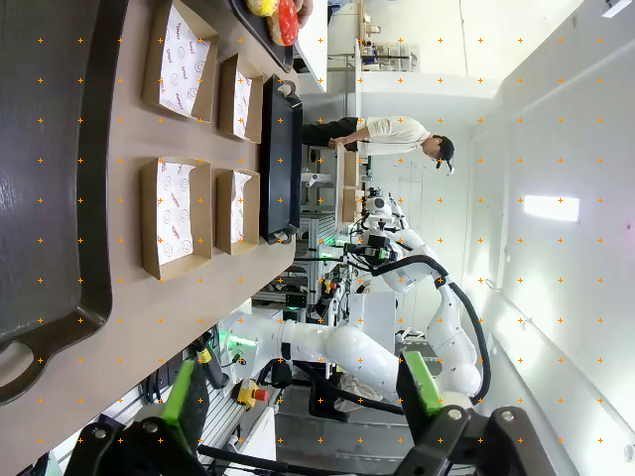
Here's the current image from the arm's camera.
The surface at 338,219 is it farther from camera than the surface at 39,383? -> Yes.
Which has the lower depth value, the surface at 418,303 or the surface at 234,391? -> Pretty sure it's the surface at 234,391.
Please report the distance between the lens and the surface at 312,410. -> Somewhere near 3297 millimetres.
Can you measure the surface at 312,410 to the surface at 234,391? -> Approximately 2564 millimetres.
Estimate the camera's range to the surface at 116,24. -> Estimated at 269 millimetres.
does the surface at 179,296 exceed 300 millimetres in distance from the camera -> Yes.
